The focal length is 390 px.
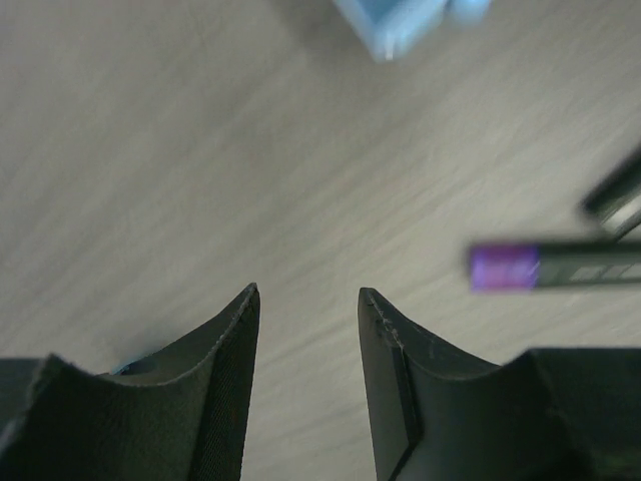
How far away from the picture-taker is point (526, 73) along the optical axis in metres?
0.20

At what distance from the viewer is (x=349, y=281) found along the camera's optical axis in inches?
10.41

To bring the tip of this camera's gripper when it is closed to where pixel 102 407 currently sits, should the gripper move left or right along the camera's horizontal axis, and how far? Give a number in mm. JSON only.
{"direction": "left", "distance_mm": 19}

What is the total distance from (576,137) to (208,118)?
207mm

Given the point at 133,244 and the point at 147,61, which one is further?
the point at 133,244

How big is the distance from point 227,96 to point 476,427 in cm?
22.7

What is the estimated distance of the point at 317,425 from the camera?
32.3 centimetres

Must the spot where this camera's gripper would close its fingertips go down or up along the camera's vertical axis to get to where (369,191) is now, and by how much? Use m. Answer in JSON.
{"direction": "up", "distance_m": 0.049}

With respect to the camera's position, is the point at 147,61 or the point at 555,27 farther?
the point at 147,61

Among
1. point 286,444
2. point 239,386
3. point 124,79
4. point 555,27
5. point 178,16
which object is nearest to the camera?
point 239,386

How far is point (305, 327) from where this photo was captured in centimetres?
28.7

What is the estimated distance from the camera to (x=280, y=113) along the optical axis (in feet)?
0.76

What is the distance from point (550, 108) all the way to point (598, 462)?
212 mm

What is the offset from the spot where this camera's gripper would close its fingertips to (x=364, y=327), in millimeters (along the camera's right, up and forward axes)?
(17, -9, -24)

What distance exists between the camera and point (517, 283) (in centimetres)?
22.1

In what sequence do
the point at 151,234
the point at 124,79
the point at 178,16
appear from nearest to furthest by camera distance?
the point at 178,16
the point at 124,79
the point at 151,234

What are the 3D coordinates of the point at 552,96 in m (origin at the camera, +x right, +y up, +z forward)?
(0.117, 0.074, 0.197)

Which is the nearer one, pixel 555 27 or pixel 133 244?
pixel 555 27

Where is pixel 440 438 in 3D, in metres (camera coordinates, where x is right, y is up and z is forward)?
(0.018, -0.030, 0.060)

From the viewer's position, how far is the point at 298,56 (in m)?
0.22

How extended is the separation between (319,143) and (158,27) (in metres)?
0.12

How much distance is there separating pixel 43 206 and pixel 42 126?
0.06 metres

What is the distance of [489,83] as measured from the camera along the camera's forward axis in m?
0.20

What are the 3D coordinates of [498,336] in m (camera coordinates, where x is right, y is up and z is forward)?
(0.116, -0.061, 0.256)

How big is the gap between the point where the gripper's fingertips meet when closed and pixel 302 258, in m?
0.12

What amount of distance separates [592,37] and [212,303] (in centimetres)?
27.9

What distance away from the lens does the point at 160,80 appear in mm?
239
